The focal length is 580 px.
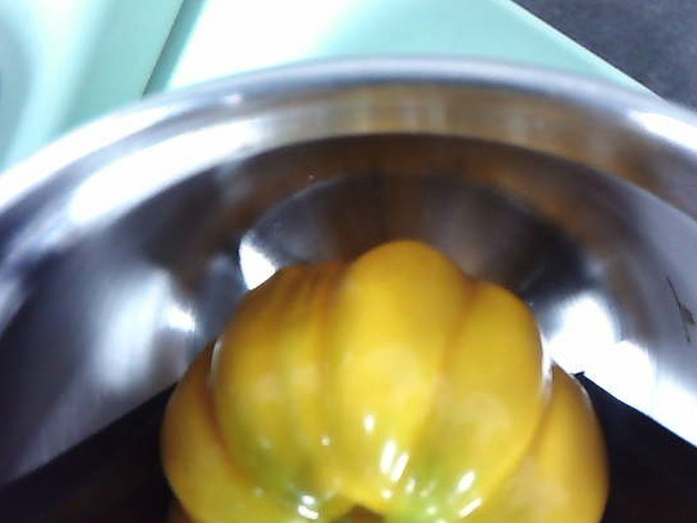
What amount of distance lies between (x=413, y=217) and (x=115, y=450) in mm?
90

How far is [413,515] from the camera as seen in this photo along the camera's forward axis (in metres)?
0.072

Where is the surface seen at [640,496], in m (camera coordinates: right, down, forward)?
(0.045, 0.036, 0.089)

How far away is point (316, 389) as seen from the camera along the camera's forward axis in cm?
7.5

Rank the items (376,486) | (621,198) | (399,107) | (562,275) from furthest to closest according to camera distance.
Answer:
(562,275) > (621,198) > (399,107) > (376,486)

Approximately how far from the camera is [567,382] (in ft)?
0.291

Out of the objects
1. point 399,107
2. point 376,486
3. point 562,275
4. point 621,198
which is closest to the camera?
point 376,486

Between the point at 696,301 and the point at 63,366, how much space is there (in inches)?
5.60

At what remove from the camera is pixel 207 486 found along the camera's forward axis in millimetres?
78

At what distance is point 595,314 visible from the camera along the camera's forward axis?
14.2 centimetres

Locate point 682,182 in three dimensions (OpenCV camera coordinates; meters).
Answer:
(0.062, -0.015, 0.106)

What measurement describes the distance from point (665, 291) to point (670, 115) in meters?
0.048

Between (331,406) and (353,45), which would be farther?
(353,45)

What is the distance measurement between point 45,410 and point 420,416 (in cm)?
9.5

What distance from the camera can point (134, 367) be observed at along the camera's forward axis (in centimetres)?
14.6

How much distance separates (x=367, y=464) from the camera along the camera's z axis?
7.1 centimetres

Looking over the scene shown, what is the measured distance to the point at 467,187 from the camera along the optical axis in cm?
13.5

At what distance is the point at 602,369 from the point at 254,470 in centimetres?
10.4

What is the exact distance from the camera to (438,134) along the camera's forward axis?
0.114 metres

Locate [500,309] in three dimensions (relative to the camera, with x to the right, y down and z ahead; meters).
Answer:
(0.023, 0.007, 0.086)

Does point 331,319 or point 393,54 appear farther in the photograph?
point 393,54

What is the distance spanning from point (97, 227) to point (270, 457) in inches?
2.50

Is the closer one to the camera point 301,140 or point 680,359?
point 301,140
